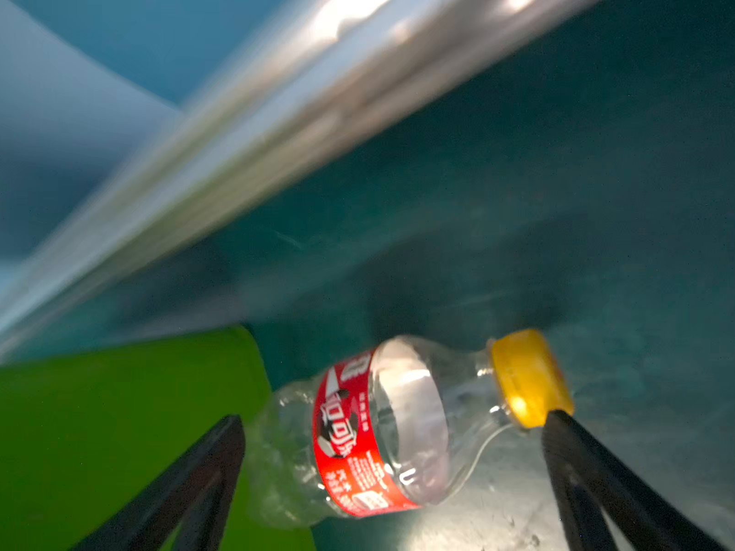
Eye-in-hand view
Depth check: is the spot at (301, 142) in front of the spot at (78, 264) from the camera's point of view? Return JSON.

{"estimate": true}

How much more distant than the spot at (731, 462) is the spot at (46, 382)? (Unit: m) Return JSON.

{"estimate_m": 0.038}

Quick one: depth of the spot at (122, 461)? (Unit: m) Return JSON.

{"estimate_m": 0.150}

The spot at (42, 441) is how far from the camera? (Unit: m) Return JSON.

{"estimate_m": 0.134}

